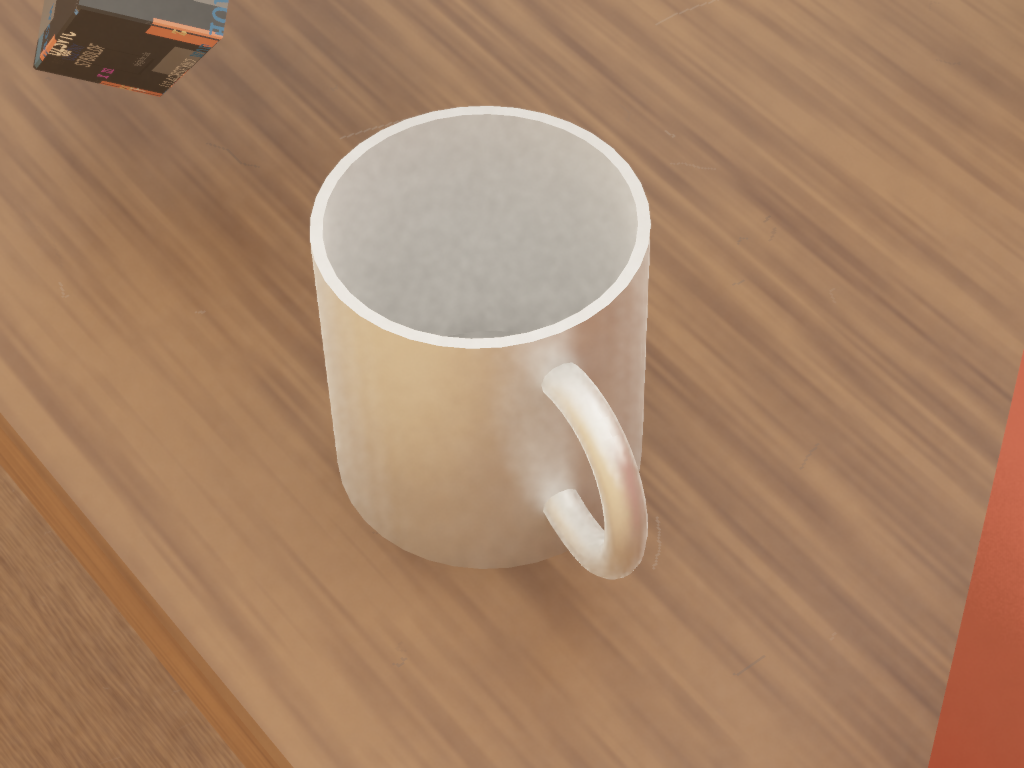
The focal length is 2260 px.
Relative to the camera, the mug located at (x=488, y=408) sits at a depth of 527 mm.
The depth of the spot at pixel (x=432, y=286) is 604 mm.
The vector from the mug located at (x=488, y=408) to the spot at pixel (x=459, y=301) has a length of 90 mm.
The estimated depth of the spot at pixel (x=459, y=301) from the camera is 612 mm.
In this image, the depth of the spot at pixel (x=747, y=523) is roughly 582 mm.
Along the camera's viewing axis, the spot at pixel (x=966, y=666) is 388 mm out.
